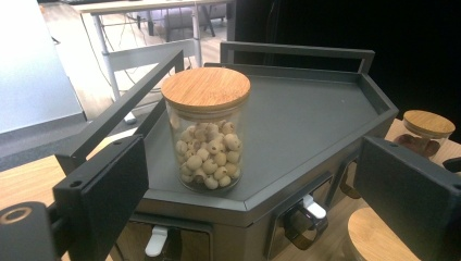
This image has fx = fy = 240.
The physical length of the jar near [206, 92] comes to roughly 100 millimetres.
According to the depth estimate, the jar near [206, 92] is 160 millimetres from the camera.
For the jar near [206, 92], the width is 53 millimetres.
